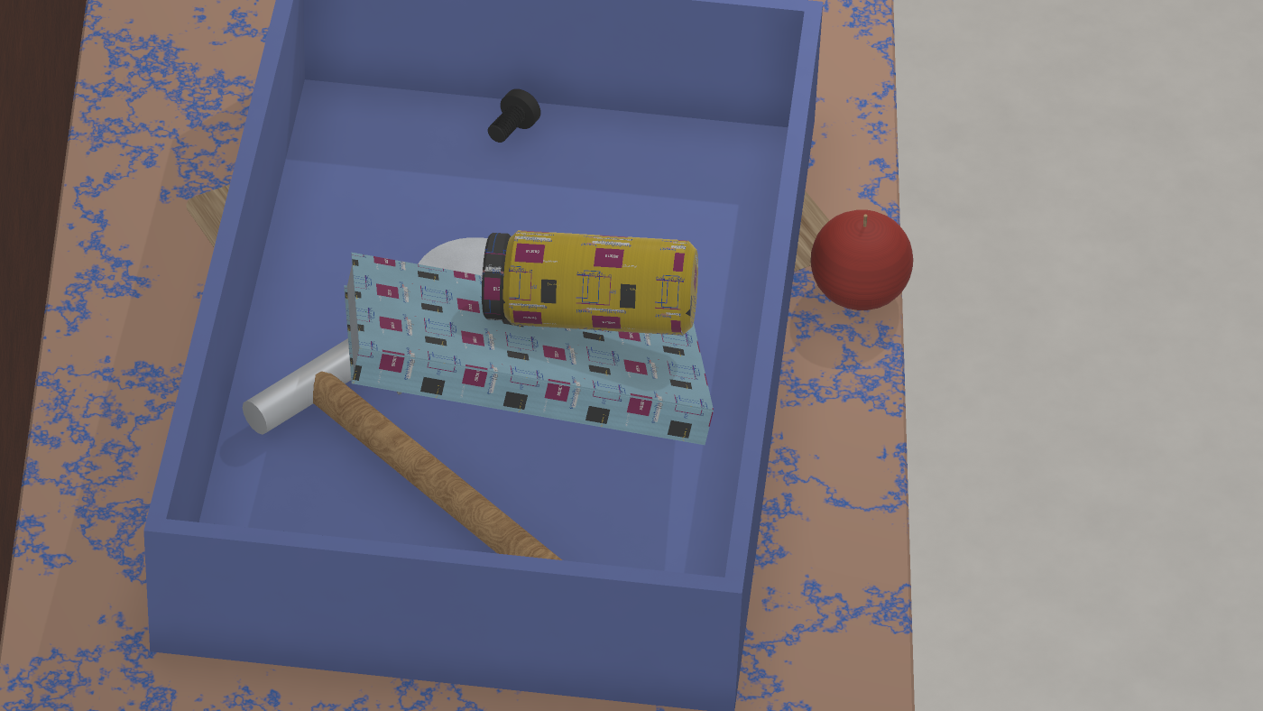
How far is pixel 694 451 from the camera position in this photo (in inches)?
148.15

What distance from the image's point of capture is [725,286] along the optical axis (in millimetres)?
3883

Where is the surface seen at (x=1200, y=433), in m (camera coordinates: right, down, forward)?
(0.517, 0.071, 4.830)

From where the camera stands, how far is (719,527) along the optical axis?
146.12 inches

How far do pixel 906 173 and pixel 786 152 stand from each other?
1.26 metres

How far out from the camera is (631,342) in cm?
375.1

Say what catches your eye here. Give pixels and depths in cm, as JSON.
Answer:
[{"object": "jar", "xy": [590, 281], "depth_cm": 368.4}, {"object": "bolt", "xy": [514, 115], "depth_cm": 397.7}]

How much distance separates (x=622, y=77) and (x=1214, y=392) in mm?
1059

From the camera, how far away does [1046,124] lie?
5120mm

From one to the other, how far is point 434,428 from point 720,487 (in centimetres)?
20.9

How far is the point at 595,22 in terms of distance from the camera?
395.6 cm

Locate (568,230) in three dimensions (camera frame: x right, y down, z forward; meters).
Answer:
(-0.046, -0.092, 3.920)

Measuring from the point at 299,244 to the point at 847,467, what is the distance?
450 millimetres

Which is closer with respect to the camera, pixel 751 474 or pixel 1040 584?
pixel 751 474

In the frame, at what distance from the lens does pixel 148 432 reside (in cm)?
376.5

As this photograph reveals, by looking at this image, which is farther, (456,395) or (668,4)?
(668,4)

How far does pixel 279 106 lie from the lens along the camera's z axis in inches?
153.48
